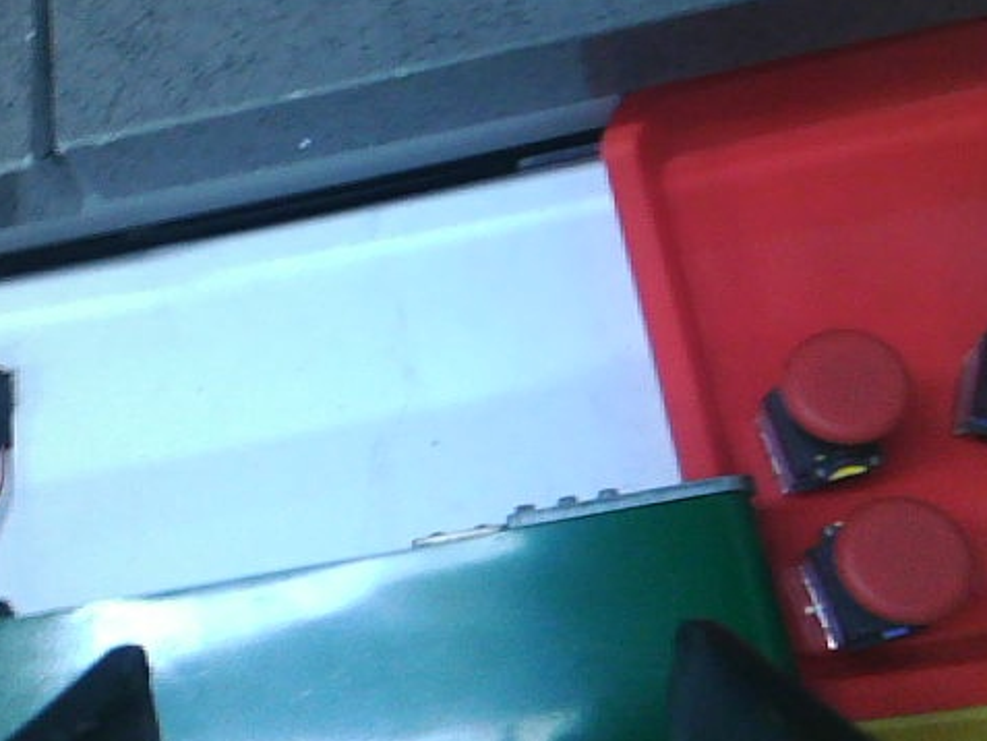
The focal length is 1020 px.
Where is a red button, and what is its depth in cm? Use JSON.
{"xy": [847, 379], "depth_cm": 31.8}
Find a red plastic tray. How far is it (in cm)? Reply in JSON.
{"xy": [878, 187], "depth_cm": 41.5}
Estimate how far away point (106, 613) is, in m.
0.349
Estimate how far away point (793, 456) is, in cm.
35.5
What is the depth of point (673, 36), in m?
0.362
